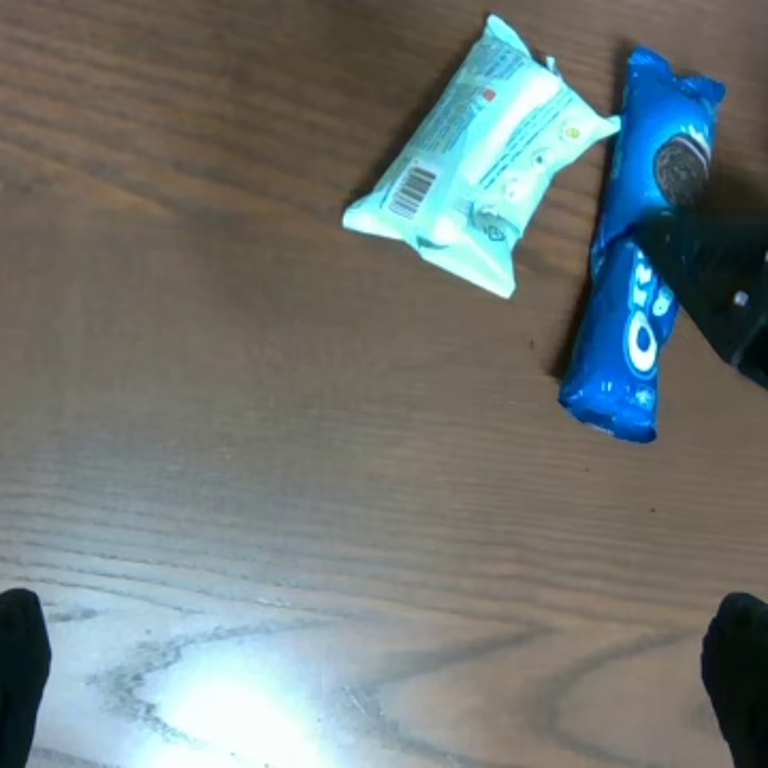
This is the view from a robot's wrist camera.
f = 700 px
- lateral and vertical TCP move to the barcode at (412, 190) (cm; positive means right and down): [1.8, -1.4]
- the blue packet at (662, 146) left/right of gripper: right
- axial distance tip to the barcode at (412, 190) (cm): 24.6
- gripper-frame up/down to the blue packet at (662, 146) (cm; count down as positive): -3.0
